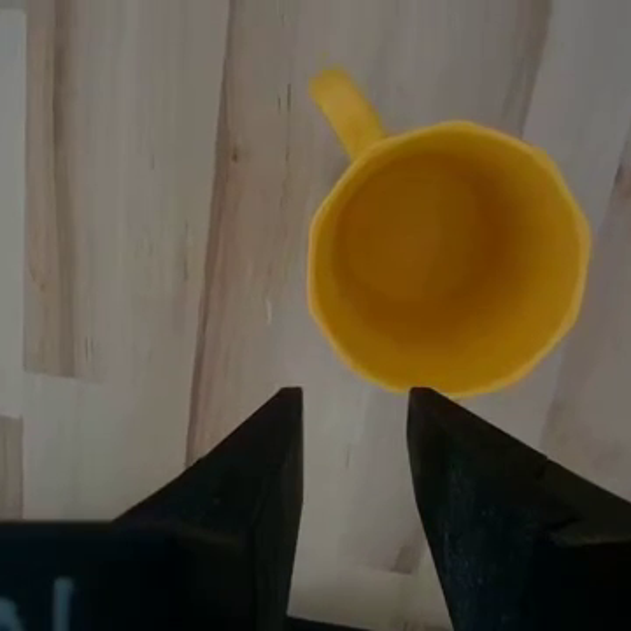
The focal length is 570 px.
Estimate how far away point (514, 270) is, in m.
0.225
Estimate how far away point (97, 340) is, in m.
0.296
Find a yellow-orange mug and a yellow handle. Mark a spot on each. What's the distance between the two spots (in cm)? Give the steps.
Yellow-orange mug: pixel (451, 233), depth ≈ 26.5 cm
Yellow handle: pixel (349, 113), depth ≈ 18.4 cm
Offset in the image plane ≈ 5.9 cm
Depth offset = 26.5 - 18.4 = 8.1 cm
Distance = √(offset in the image plane² + depth offset²) = √(5.9² + 8.1²) = 10.0 cm
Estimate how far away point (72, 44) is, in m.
0.259
